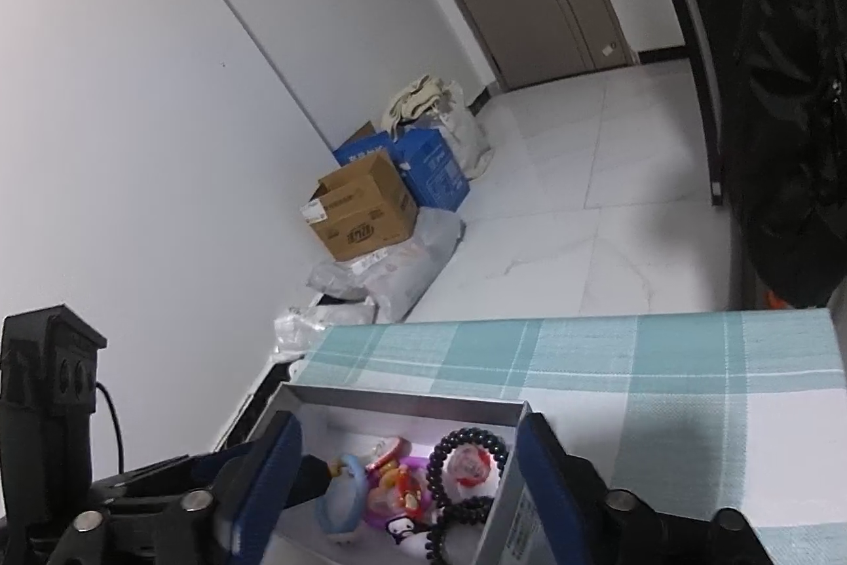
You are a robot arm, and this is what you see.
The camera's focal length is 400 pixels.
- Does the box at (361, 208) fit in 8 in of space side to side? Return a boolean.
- False
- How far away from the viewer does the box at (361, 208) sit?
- I'd say 107.4 cm.
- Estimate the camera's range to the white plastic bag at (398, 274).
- Maybe 106.4 cm.
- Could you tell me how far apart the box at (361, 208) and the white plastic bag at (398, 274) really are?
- They're about 20.9 cm apart.
